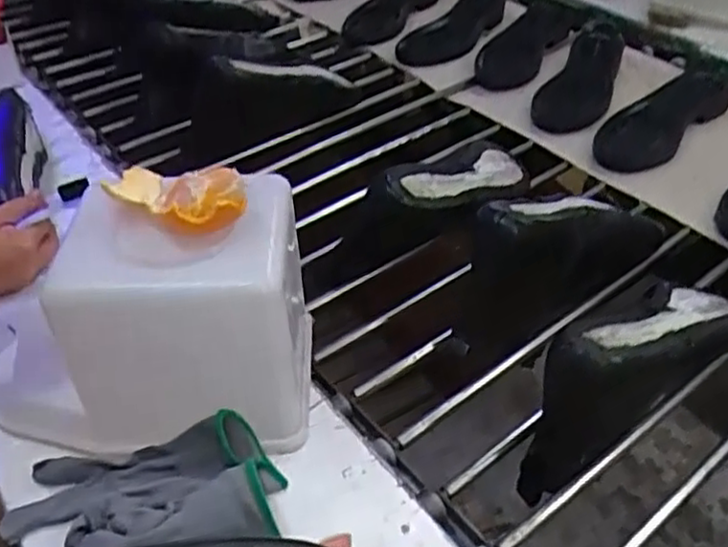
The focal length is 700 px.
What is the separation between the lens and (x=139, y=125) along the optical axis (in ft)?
3.246

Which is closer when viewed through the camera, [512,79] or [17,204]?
[17,204]

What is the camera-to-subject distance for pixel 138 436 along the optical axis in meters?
0.535

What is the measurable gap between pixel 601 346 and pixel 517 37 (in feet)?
2.496

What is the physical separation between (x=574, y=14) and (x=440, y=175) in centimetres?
65.2

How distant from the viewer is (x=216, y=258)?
1.428 ft

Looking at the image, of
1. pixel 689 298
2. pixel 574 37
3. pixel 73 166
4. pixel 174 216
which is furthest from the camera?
pixel 574 37

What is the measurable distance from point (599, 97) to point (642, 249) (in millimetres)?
357

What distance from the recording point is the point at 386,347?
25.35 inches

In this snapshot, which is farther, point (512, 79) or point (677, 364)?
point (512, 79)

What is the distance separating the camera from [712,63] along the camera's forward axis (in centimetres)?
104.9

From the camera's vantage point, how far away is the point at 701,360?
0.594 meters

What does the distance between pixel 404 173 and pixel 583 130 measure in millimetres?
398

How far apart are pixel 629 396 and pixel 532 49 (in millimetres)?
720

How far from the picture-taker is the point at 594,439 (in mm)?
549

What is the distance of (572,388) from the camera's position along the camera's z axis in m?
0.518

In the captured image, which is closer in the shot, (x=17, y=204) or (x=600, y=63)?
(x=17, y=204)

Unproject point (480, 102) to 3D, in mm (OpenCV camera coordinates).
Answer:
(174, -257, 1053)

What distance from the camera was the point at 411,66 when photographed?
1167mm

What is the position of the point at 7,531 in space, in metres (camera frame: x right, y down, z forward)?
(-0.240, 0.173, 0.469)

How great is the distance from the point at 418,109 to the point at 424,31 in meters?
0.264

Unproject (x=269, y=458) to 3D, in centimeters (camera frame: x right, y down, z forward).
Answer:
(-6.9, 13.5, 51.0)

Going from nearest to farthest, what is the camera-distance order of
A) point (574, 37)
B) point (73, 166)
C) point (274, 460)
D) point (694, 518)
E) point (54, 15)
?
point (274, 460)
point (694, 518)
point (73, 166)
point (574, 37)
point (54, 15)
